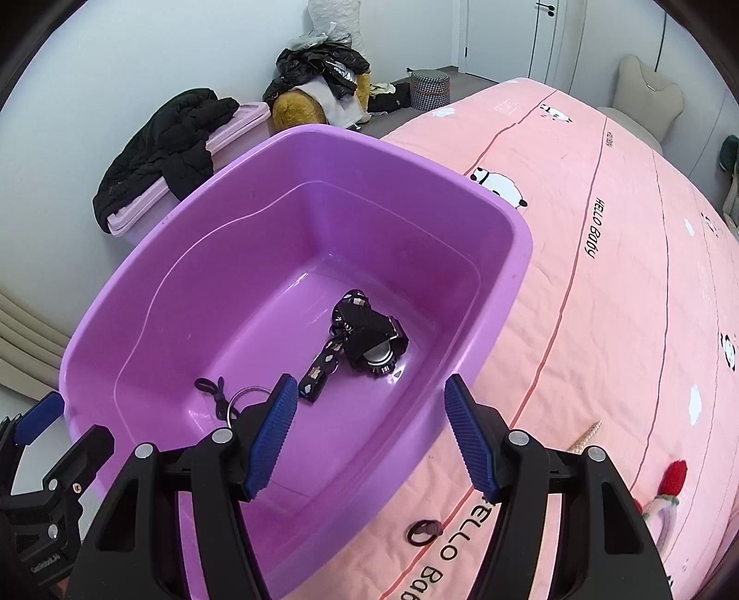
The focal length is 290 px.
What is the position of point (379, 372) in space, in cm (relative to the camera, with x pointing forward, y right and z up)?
(30.9, 0.9, -6.4)

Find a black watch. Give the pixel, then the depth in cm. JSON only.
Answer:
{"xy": [374, 349], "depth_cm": 29.8}

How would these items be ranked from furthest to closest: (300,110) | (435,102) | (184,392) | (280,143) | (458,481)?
(435,102) → (300,110) → (184,392) → (458,481) → (280,143)

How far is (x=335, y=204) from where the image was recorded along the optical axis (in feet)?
0.982

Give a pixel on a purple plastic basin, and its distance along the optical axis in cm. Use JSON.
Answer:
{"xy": [296, 139], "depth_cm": 23.4}

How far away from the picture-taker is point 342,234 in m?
0.335

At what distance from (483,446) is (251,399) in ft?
0.971

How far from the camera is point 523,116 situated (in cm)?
57.0

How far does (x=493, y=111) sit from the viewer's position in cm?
57.4

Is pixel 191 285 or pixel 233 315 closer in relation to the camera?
pixel 191 285

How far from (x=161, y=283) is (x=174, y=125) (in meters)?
0.753

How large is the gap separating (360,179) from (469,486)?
343 mm

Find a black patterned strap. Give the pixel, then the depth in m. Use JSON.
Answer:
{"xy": [319, 369], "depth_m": 0.300}

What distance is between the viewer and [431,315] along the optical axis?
1.089ft

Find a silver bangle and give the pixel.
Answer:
(247, 397)

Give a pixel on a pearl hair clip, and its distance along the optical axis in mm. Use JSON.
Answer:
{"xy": [587, 436], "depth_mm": 261}

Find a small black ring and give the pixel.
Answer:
[423, 531]

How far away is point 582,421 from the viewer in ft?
0.892

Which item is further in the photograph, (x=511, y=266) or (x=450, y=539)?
(x=450, y=539)

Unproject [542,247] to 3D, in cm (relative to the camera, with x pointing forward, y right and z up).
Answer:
(38.1, 26.9, 10.6)

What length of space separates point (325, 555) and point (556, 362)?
0.339 meters

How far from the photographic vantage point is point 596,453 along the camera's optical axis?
0.198 ft

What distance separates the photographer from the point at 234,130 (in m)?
0.720
